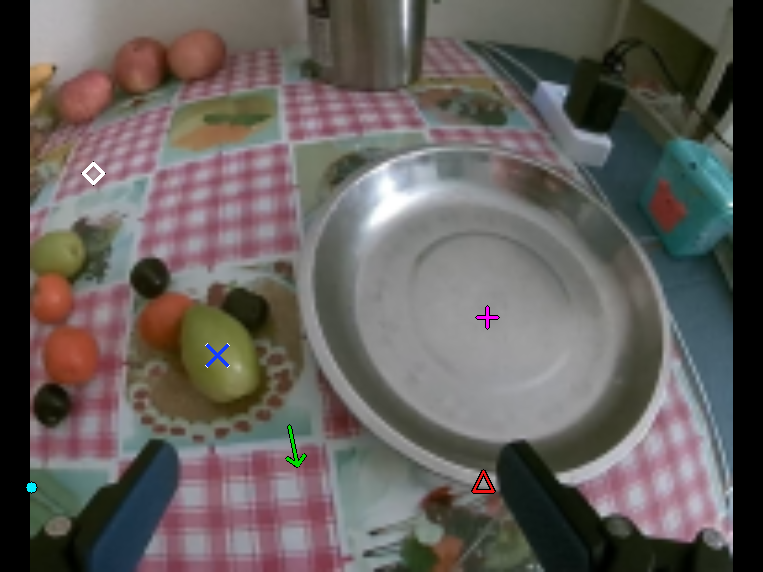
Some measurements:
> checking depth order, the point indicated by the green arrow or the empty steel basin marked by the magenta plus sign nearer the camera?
the point indicated by the green arrow
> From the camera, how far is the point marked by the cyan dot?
0.145 m
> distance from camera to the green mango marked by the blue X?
0.176 m
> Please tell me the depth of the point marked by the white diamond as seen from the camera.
0.300 m
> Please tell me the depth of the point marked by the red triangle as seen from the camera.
0.150 m
